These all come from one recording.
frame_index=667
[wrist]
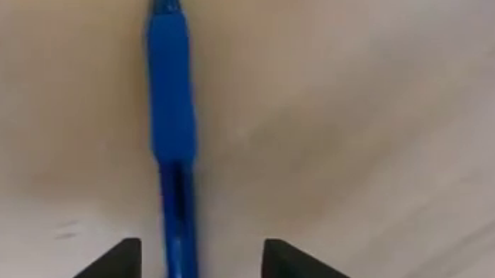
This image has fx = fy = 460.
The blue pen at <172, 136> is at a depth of 11 centimeters.
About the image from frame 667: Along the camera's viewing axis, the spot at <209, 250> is 12 centimeters out.
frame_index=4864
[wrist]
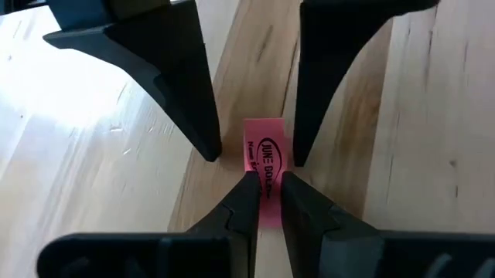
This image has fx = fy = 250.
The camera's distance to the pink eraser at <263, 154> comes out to 12 centimeters.
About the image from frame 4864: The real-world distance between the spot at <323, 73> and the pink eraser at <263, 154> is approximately 5 centimeters.
